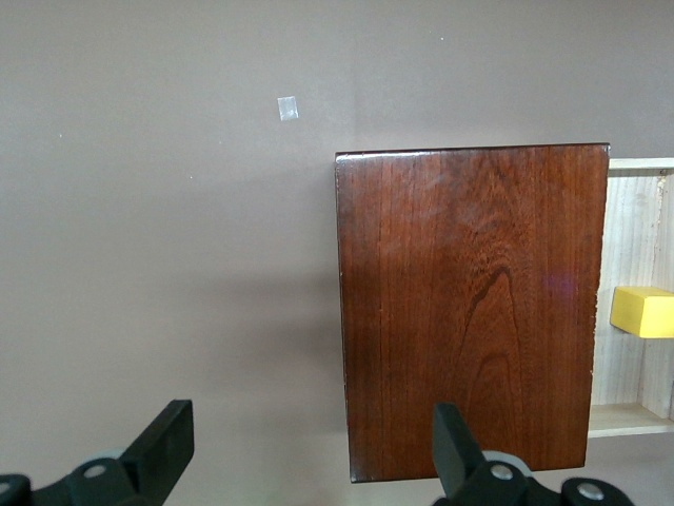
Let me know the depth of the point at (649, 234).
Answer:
489 millimeters
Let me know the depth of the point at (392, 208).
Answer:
379 millimeters
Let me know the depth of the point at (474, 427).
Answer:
425 millimeters
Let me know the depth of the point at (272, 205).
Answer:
579 millimeters
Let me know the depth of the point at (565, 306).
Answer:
403 millimeters
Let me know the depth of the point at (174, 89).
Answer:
546 millimeters
